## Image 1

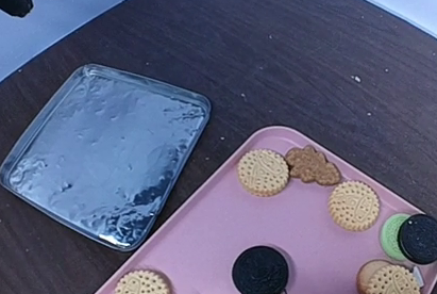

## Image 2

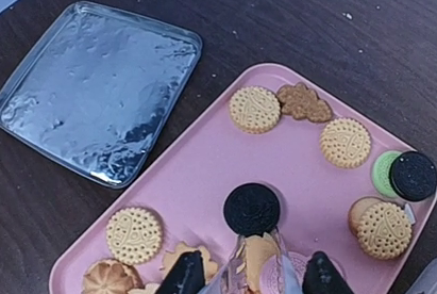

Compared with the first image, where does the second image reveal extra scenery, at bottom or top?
bottom
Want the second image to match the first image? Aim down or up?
up
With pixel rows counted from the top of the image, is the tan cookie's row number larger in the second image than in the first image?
no
